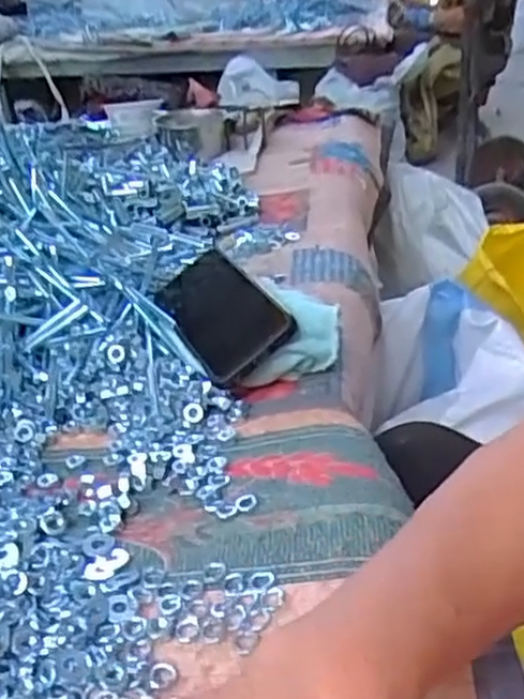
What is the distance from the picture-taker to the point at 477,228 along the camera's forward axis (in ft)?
4.814

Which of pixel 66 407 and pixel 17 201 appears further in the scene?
pixel 17 201

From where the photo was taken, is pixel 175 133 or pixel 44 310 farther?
pixel 175 133

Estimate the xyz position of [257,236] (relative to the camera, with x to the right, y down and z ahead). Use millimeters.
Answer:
(-5, -128, 848)

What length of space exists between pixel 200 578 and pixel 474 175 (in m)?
2.052

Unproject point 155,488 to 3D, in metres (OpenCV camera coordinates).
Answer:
(-0.067, 0.088, 0.462)

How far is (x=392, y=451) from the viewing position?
510 mm

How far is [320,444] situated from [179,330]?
186mm

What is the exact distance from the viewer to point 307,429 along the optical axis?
49.0 centimetres

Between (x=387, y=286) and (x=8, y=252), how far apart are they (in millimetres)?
922

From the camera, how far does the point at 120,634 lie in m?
0.358

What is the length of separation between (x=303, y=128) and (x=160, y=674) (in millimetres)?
1091

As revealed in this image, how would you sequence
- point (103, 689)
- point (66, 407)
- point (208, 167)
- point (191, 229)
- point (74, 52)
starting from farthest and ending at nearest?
point (74, 52), point (208, 167), point (191, 229), point (66, 407), point (103, 689)

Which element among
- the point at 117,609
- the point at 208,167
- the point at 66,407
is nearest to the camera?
the point at 117,609

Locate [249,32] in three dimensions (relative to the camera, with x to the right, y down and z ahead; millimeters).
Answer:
(-44, -1070, 2589)

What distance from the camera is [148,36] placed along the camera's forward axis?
92.96 inches

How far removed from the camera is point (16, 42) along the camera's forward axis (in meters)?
2.150

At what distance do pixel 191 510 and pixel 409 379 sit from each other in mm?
572

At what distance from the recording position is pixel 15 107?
86.27 inches

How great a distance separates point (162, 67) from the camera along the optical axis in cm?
232.4

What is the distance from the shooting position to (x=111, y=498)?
1.473 feet

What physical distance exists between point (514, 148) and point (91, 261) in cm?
203.4

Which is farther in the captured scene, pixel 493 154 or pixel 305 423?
pixel 493 154
